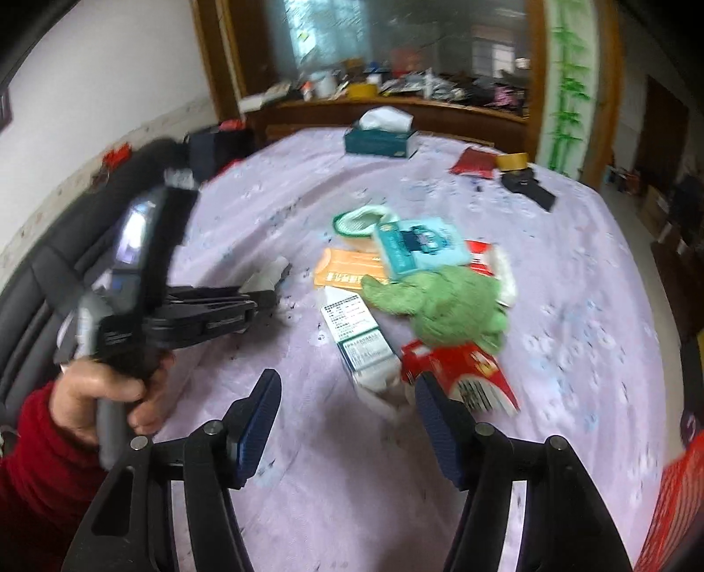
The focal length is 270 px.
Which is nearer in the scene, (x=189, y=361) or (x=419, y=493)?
(x=419, y=493)

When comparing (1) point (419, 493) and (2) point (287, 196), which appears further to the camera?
(2) point (287, 196)

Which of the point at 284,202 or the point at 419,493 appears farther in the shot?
the point at 284,202

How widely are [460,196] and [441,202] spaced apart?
0.04 metres

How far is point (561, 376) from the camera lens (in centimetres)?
18.1

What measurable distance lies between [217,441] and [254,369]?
16.7 cm

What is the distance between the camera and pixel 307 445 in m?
0.18

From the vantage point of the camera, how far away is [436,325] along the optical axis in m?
0.18

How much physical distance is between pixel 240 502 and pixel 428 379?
6.62 inches

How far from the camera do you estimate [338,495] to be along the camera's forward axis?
154 mm

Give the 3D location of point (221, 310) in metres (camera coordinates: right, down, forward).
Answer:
(-0.084, 0.004, 0.166)

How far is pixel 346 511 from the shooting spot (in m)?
0.15

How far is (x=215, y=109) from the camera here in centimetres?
107.7

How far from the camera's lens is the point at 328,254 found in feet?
0.90

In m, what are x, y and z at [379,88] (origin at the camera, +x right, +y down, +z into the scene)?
(0.113, -0.754, 0.715)

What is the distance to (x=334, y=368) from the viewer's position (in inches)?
8.75

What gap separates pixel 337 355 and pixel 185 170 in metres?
1.30
